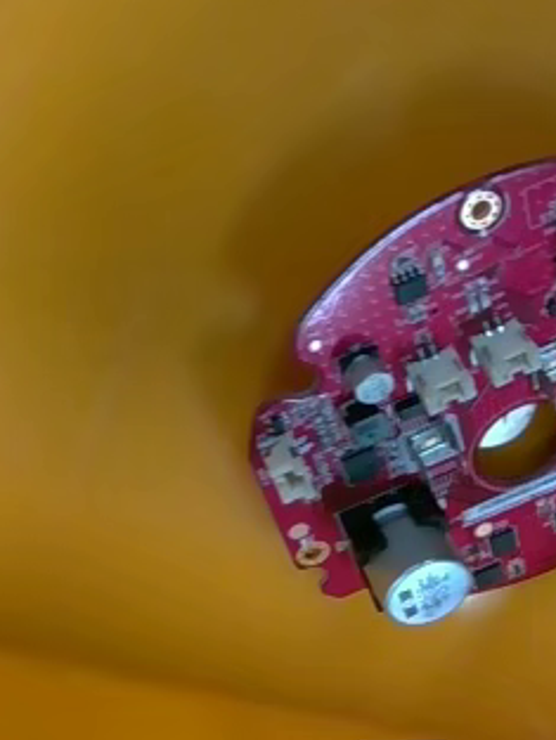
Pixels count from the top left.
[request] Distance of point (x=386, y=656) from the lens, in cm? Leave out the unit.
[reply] 19.7
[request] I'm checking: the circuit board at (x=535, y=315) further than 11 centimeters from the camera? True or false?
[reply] true
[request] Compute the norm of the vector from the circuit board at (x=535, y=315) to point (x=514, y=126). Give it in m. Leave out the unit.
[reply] 0.030
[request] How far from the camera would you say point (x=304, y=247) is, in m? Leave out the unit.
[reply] 0.153
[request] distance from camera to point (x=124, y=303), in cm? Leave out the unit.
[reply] 15.0
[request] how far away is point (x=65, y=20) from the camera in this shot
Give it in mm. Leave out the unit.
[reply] 129
